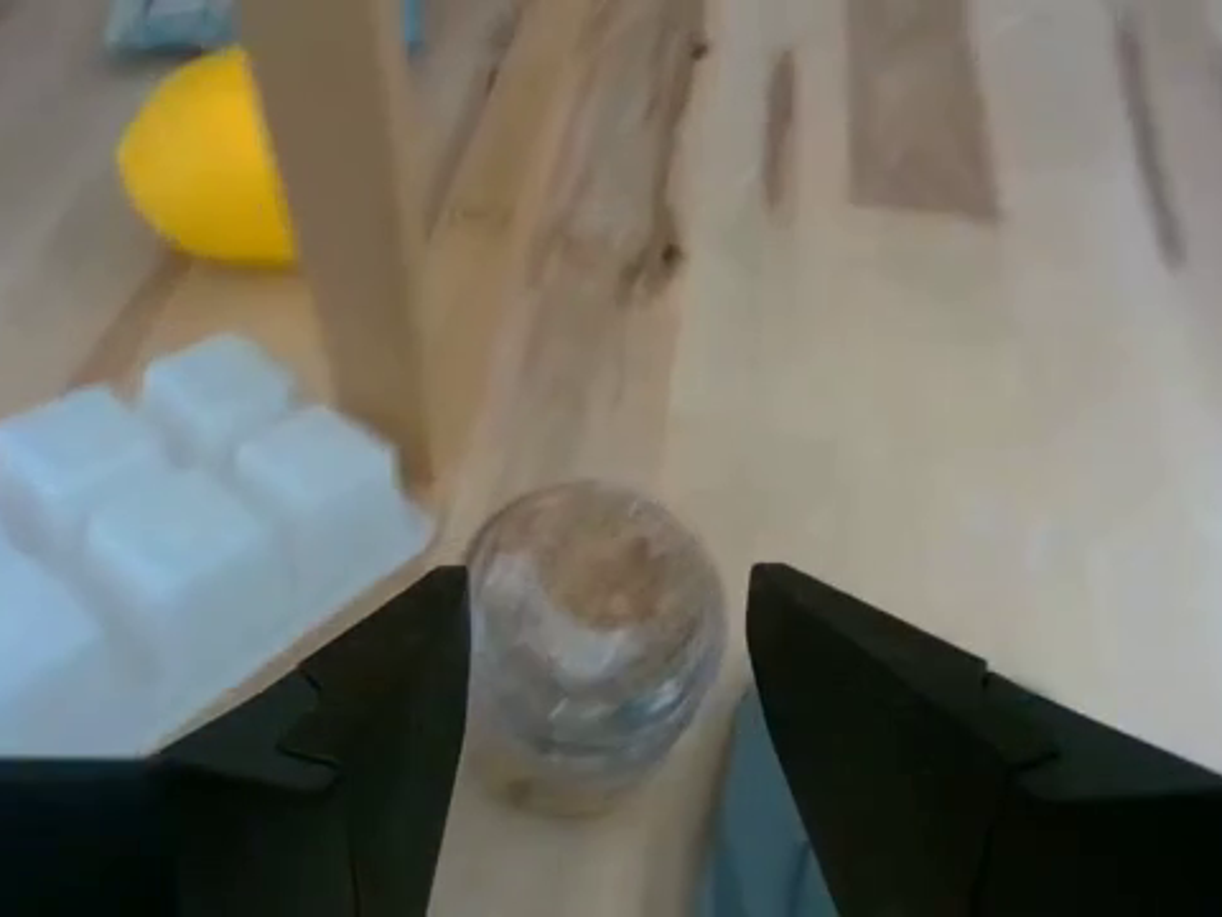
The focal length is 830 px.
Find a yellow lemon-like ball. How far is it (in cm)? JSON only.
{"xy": [192, 154], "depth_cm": 18.7}
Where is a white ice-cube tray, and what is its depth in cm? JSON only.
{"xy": [24, 620], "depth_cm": 11.8}
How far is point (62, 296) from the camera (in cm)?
20.9
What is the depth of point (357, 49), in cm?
10.4
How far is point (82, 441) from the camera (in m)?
0.144
